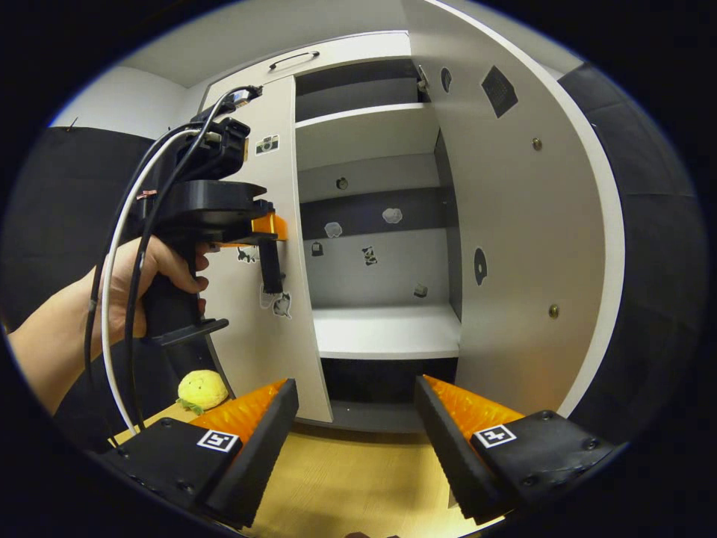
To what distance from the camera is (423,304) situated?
60.5 cm

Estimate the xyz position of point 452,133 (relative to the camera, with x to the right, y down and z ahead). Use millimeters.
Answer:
(120, -195, 241)

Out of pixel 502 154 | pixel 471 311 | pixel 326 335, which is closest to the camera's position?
pixel 502 154

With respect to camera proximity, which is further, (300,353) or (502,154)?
(300,353)

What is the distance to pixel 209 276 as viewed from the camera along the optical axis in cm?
37.3

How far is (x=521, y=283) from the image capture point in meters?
0.14

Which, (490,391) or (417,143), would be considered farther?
(417,143)

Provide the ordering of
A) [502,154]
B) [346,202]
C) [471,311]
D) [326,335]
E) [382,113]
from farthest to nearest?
[346,202]
[326,335]
[382,113]
[471,311]
[502,154]

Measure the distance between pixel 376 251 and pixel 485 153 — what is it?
46.8cm

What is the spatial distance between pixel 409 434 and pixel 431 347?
1.069ft

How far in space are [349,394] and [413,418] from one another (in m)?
0.17

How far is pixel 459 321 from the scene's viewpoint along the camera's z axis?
453 millimetres

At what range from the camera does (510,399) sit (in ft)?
0.43

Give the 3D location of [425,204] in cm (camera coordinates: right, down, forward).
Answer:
(17.1, -18.7, 57.4)

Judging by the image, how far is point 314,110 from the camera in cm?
51.9

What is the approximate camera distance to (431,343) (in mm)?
374

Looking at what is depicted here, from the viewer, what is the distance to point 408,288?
619 mm

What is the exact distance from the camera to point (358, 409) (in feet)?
1.47

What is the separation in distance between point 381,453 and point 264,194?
0.64m

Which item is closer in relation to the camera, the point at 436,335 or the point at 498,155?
the point at 498,155

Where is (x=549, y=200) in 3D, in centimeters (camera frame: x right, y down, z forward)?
(9.8, -4.0, 8.9)

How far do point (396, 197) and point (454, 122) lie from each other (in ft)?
1.21

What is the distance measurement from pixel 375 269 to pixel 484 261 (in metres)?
0.42
